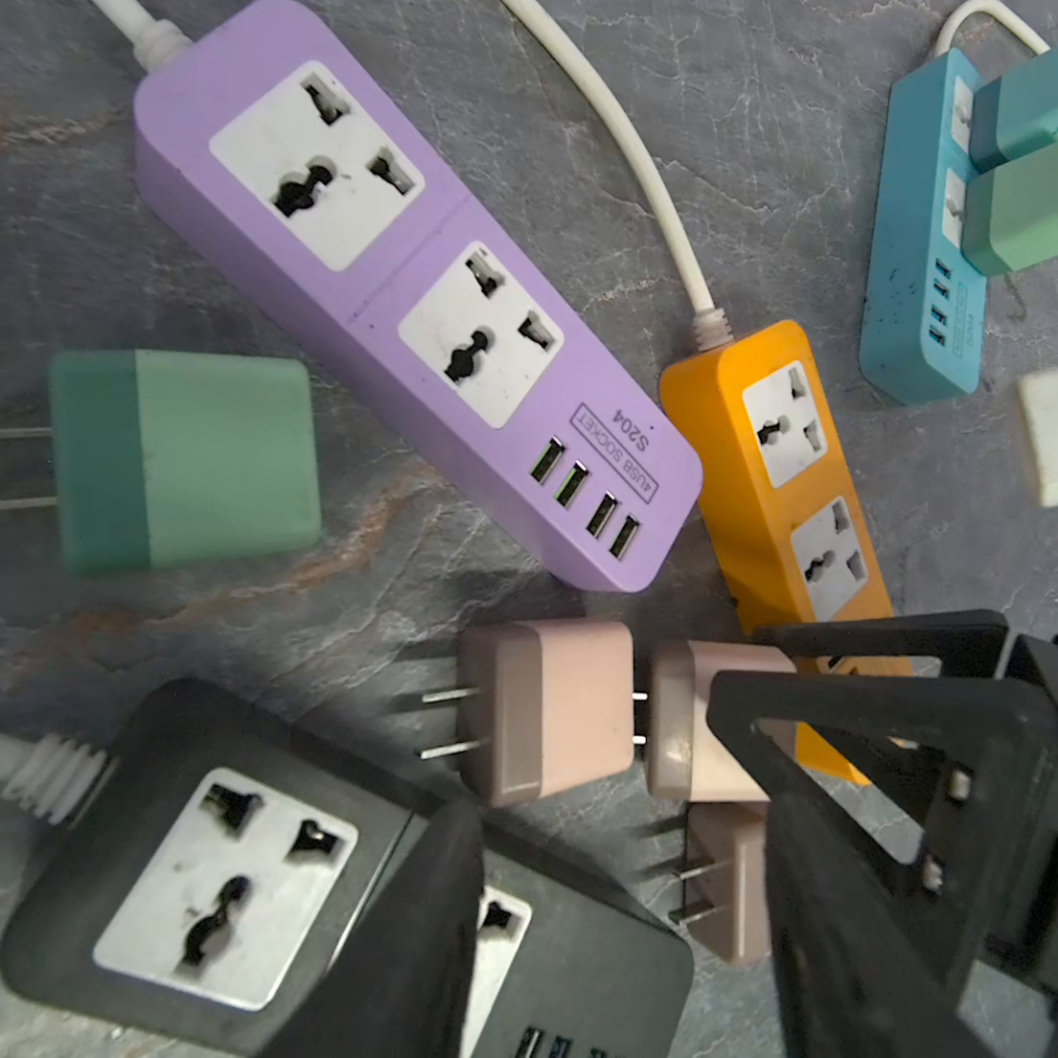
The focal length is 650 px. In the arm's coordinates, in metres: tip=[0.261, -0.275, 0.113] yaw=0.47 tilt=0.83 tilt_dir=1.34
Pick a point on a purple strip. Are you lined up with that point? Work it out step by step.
Purple strip: pixel (416, 307)
Going straight down, the gripper lands at: (391, 718)
Offset right in the picture: about -0.008 m (measured in the arm's xy plane; from this camera angle, the point appears right of the landing spot)
Offset up in the picture: about 0.096 m
Picture right, in the arm's axes = (cos(yaw), sin(yaw)) = (cos(0.47), sin(0.47)) = (0.892, 0.453)
Picture up, in the arm's axes = (-sin(yaw), cos(yaw)) = (-0.453, 0.892)
Move = offset right * picture right + offset up * picture up = -0.008 * (0.892, 0.453) + 0.096 * (-0.453, 0.892) = (-0.051, 0.082) m
New position = tip + move = (0.261, -0.275) + (-0.051, 0.082) = (0.210, -0.193) m
Distance to move = sqrt((-0.051)^2 + 0.082^2) = 0.097 m
Lined up (within 0.02 m)? 0.097 >= 0.02, so no
